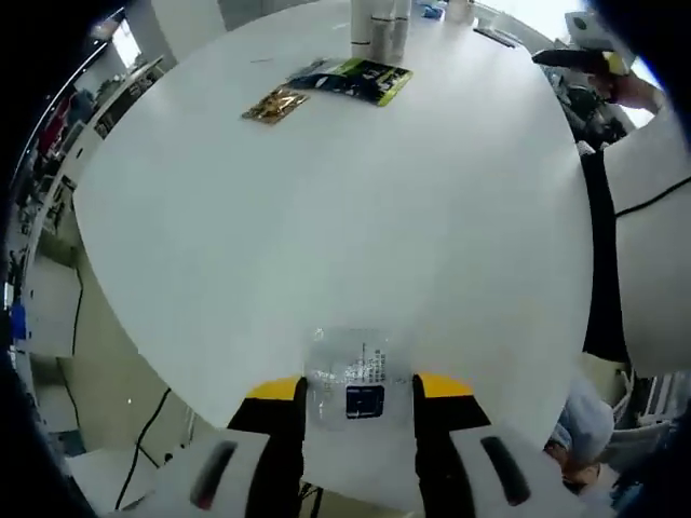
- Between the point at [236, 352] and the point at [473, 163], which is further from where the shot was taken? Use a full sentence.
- Of the point at [473, 163] and the point at [236, 352], the one farther from the camera is the point at [473, 163].
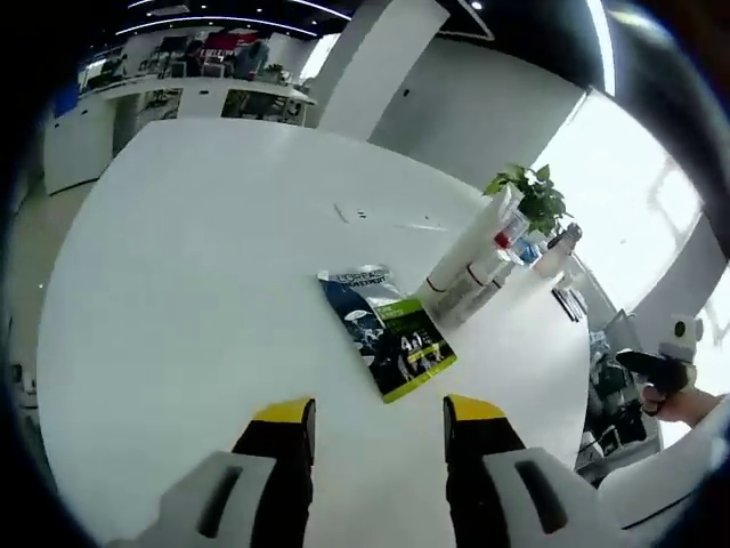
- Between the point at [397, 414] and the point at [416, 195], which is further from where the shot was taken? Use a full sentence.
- Of the point at [416, 195] and the point at [397, 414], the one farther from the camera is the point at [416, 195].
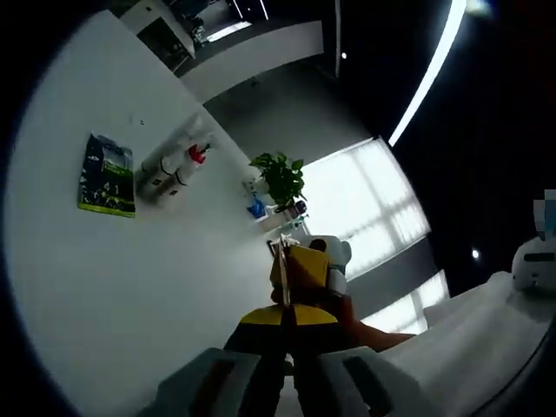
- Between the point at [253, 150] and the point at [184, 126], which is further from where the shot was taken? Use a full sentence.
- Of the point at [184, 126] and the point at [253, 150], the one farther from the camera is the point at [253, 150].
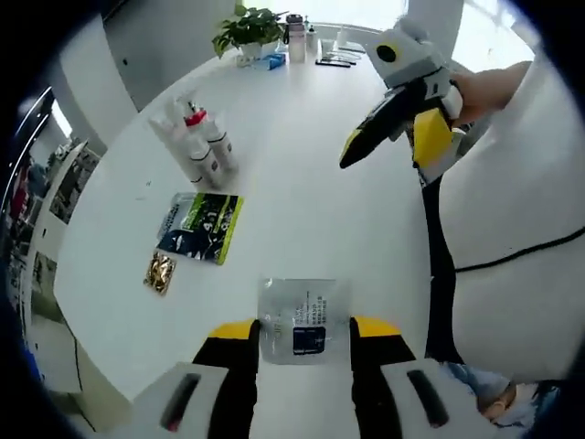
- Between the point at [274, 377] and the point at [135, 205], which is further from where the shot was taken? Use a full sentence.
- Of the point at [135, 205] and the point at [274, 377], the one farther from the camera is the point at [135, 205].
